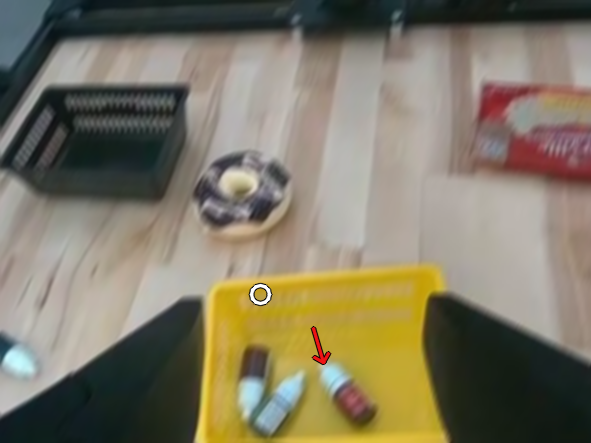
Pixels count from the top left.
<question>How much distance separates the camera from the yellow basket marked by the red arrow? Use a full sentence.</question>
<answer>The yellow basket marked by the red arrow sits 16.4 inches from the camera.</answer>
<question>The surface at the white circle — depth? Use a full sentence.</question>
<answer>The surface at the white circle lies at roughly 16.3 inches from the camera.</answer>
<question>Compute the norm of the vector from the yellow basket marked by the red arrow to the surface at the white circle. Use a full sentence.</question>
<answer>The 3D distance between the yellow basket marked by the red arrow and the surface at the white circle comes to 2.5 inches.</answer>
